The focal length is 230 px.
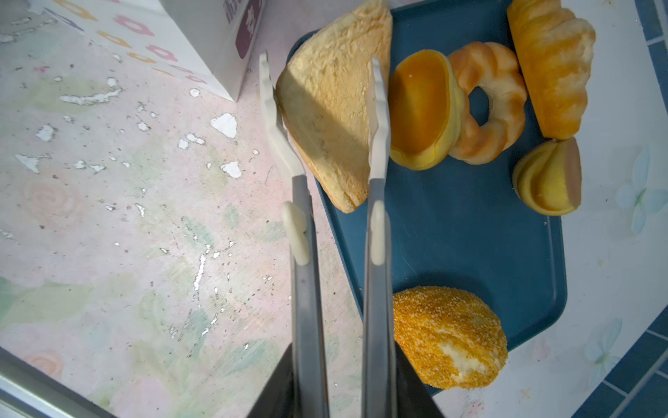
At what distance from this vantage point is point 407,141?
0.596ft

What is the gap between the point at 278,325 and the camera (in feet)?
0.791

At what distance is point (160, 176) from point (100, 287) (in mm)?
102

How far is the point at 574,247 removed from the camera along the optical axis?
12.48 inches

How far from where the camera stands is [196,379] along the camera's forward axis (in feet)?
0.755

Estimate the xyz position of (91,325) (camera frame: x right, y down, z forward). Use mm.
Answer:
(-215, 85, 202)

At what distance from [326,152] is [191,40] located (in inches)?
3.20

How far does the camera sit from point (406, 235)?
0.252 m

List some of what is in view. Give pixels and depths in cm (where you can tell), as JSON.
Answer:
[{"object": "blue tray", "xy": [470, 235], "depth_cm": 27.1}, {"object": "toast wedge", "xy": [332, 108], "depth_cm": 13.5}, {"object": "twisted ring", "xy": [488, 105]}, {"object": "orange tart shell", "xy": [423, 108], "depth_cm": 17.8}, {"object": "seeded bun", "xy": [448, 336], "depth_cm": 22.1}, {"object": "ridged loaf", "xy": [553, 65], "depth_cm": 20.0}]

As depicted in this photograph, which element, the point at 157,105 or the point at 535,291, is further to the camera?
the point at 535,291

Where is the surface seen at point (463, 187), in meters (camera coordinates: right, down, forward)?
(0.137, -0.032, 0.260)

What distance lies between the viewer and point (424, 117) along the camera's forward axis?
17.6cm

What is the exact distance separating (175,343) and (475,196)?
33.7 centimetres

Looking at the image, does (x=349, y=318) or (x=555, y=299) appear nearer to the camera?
(x=349, y=318)

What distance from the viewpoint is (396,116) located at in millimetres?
192

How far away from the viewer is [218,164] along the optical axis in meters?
0.206

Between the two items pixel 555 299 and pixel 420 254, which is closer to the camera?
pixel 420 254

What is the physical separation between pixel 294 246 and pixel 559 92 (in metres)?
0.269
